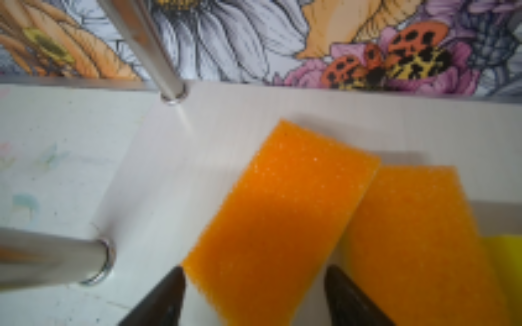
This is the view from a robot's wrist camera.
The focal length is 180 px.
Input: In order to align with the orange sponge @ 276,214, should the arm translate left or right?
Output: Right
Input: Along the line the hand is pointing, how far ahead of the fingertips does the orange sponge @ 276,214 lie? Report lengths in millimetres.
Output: Approximately 24 mm
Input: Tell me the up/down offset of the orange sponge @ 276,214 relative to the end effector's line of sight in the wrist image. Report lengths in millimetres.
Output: 17 mm up
